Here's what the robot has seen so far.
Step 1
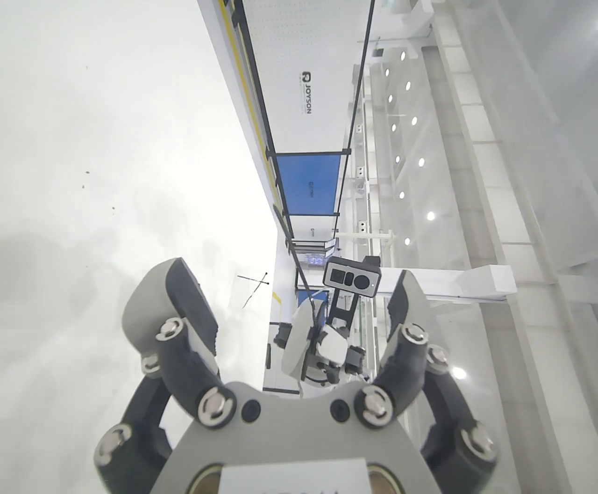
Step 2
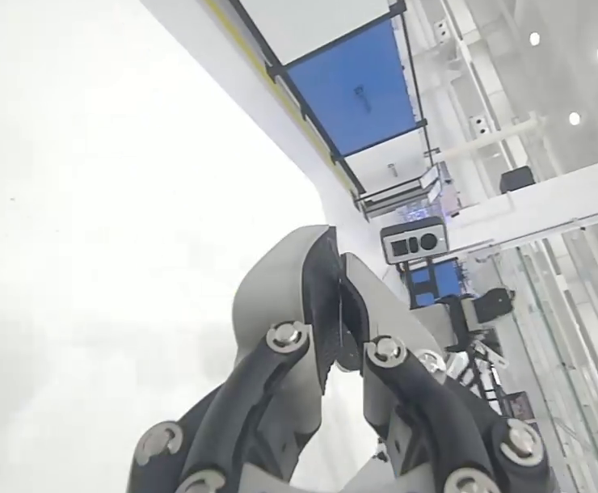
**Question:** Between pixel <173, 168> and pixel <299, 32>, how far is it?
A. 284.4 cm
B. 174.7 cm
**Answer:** B. 174.7 cm

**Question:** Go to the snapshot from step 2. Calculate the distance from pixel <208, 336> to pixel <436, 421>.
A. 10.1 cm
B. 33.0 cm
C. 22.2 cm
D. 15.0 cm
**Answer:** B. 33.0 cm

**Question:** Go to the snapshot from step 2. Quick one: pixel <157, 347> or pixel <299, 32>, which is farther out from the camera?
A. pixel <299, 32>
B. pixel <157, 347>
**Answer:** A. pixel <299, 32>

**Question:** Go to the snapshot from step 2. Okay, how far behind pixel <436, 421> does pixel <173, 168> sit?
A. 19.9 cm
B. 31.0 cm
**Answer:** B. 31.0 cm

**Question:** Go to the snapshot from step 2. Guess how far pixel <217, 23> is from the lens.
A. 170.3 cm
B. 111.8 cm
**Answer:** A. 170.3 cm

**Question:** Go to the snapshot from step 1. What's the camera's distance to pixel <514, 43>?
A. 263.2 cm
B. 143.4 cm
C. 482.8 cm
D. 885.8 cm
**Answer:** A. 263.2 cm

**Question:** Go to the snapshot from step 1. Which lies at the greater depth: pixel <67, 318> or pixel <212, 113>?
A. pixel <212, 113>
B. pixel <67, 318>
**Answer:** A. pixel <212, 113>

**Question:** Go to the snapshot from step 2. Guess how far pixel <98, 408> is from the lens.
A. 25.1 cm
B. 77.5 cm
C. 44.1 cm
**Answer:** A. 25.1 cm

